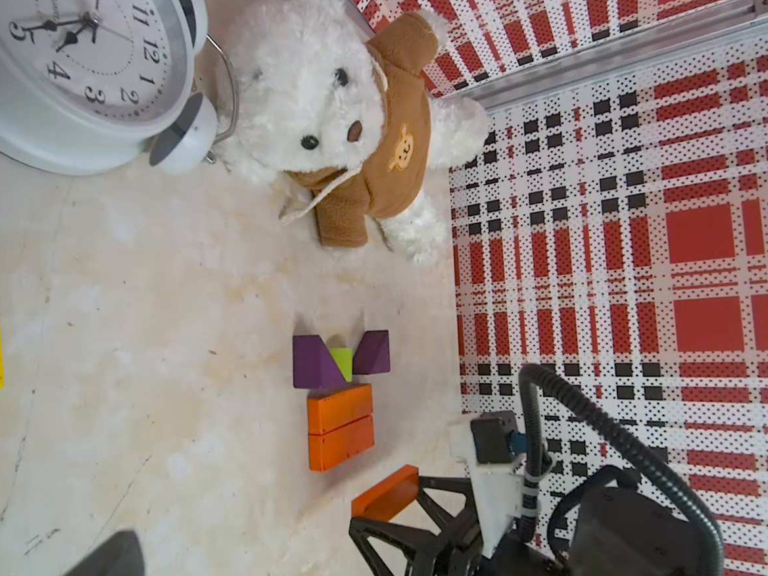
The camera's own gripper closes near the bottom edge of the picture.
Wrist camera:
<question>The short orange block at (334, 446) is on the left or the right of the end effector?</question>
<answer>Pretty sure it's left.</answer>
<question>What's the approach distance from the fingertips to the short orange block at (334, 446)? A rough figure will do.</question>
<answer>Estimated 24 cm.</answer>
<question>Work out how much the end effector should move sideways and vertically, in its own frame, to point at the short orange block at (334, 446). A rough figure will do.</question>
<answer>It's 2 cm to the left and 19 cm down in the gripper's frame.</answer>
